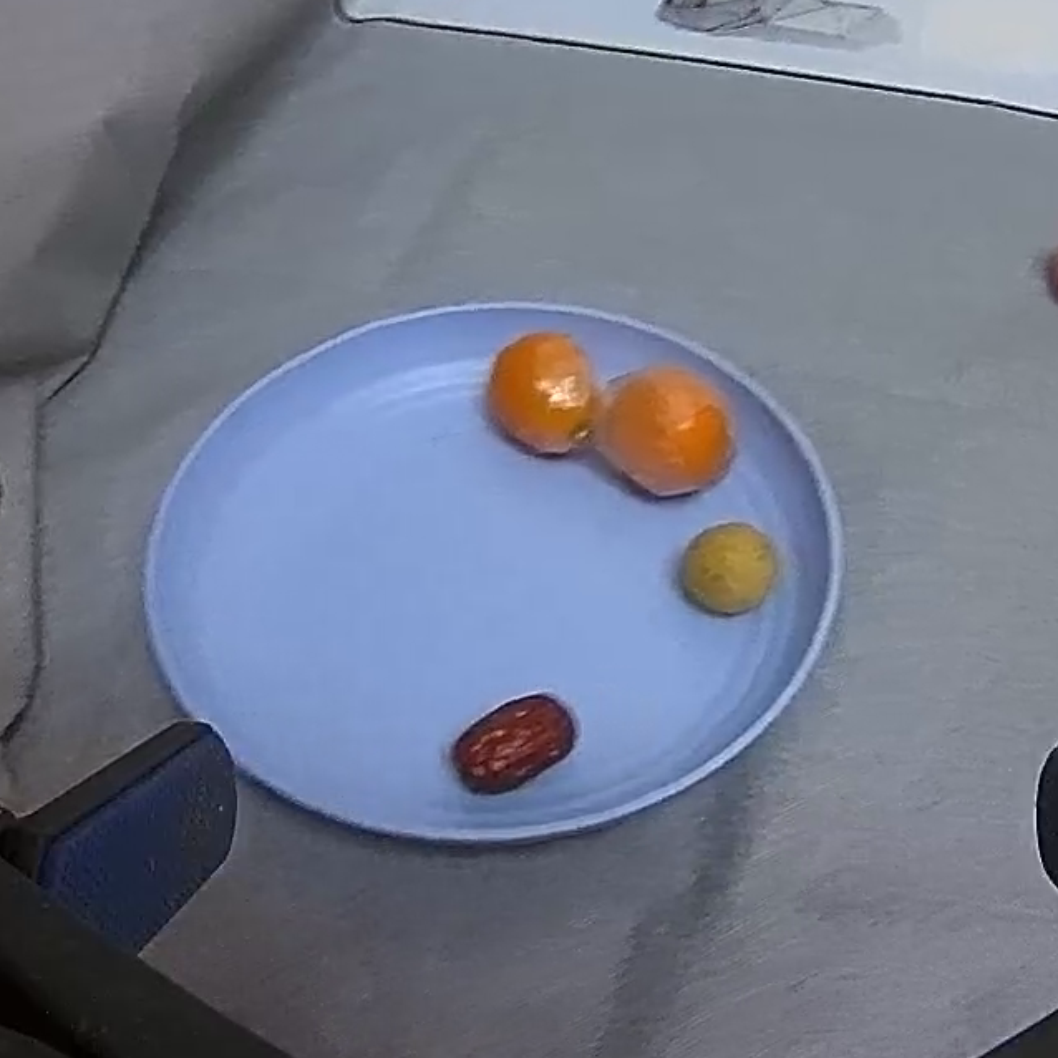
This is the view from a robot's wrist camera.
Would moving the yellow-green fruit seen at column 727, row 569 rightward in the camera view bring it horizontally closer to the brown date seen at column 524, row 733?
no

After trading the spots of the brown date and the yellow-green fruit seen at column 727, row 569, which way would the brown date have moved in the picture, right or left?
right

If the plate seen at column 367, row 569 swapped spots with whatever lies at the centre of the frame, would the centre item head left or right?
left

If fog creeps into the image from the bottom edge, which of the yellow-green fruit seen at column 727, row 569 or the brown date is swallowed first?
the brown date

